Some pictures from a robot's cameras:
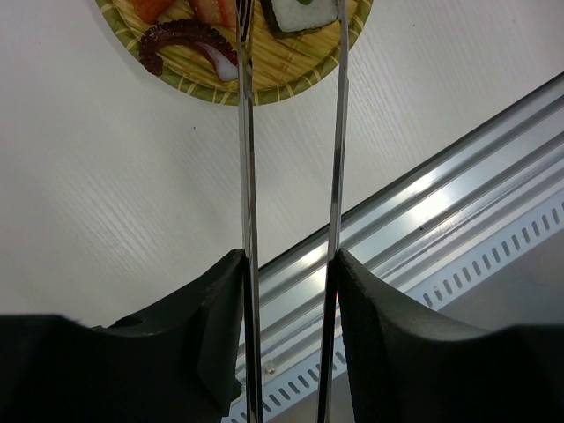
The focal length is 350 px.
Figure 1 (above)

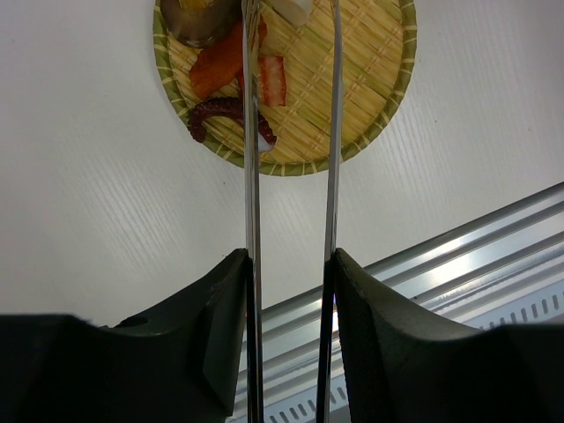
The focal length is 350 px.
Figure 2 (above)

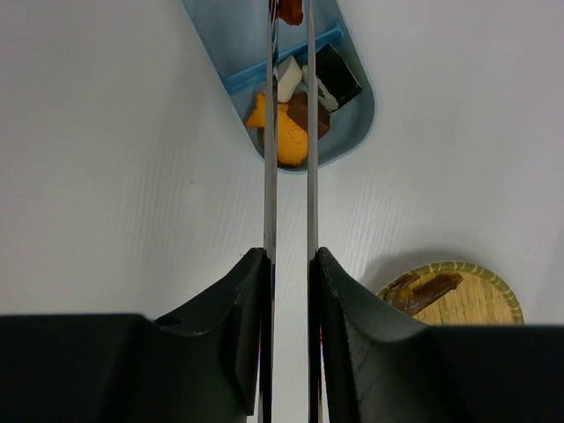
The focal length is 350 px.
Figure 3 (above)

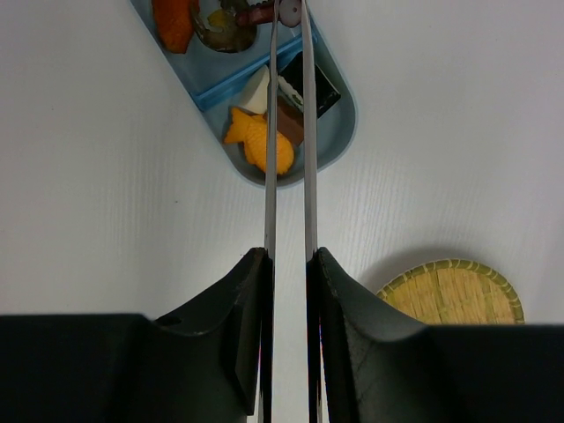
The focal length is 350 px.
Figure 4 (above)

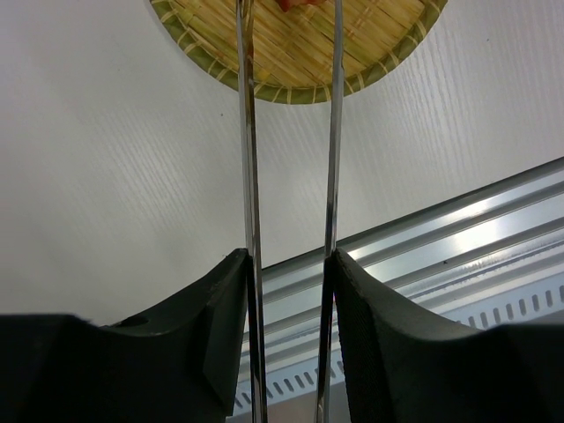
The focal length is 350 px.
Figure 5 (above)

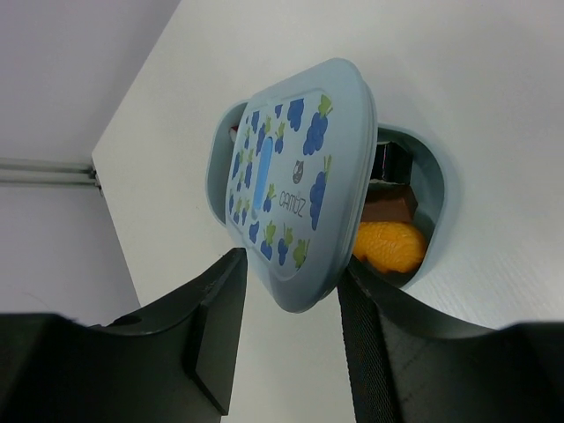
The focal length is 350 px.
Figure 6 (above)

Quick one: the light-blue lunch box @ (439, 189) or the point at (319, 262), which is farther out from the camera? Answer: light-blue lunch box @ (439, 189)
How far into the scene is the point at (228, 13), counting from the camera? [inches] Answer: 13.0
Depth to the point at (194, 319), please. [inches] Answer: 3.1
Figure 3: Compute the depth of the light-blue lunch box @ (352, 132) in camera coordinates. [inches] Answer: 11.0
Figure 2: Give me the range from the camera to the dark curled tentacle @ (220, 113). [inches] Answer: 9.3
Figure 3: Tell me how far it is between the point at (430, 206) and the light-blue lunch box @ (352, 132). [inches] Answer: 4.3
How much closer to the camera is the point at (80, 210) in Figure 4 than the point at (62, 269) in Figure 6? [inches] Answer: 7.7
